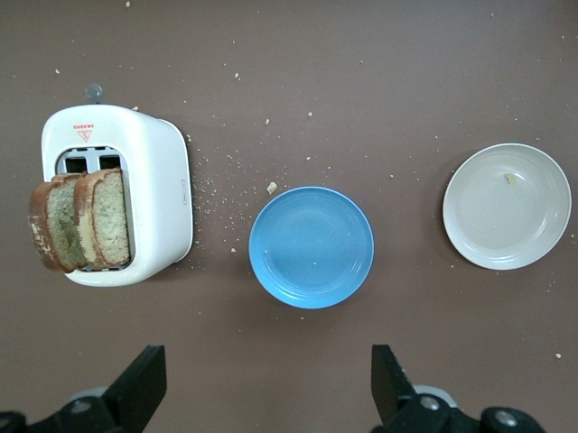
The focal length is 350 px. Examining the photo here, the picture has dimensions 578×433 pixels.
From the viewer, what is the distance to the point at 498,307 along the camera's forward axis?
582 mm

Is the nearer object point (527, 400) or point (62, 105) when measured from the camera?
point (62, 105)

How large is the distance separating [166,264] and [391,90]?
0.43 metres

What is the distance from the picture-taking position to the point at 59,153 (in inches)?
16.09

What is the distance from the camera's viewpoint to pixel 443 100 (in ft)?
1.79

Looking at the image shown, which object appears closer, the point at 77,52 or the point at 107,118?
the point at 107,118

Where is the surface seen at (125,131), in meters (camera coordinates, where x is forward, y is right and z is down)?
(0.406, -0.194, -0.104)

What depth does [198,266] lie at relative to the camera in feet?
1.93

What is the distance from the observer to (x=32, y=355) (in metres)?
0.61

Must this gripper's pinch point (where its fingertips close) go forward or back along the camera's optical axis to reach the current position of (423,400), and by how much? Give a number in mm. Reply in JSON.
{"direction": "back", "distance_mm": 58}

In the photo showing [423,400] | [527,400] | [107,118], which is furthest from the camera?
[527,400]

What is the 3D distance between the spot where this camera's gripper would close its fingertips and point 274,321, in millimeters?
446

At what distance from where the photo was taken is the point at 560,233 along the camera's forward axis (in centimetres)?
54.3

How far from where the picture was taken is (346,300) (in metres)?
0.59

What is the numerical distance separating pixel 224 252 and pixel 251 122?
0.709 feet

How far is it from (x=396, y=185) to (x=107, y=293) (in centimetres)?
51.8

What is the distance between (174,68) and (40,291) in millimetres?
444

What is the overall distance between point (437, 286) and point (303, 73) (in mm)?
408

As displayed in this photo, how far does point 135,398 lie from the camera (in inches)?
4.76

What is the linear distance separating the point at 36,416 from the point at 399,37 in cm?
89.9

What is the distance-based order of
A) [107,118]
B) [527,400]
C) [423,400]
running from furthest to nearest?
1. [527,400]
2. [107,118]
3. [423,400]

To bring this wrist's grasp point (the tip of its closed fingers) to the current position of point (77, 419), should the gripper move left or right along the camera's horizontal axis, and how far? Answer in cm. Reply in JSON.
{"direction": "left", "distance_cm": 5.0}

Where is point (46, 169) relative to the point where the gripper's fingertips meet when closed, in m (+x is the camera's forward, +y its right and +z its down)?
(0.249, -0.282, -0.123)

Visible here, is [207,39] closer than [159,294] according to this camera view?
Yes

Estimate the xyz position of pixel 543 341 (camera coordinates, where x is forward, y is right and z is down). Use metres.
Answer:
(0.587, 0.425, 0.205)

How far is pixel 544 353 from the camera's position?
59.0 cm

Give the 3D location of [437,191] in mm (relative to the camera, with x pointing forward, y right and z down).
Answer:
(562, 234, -46)
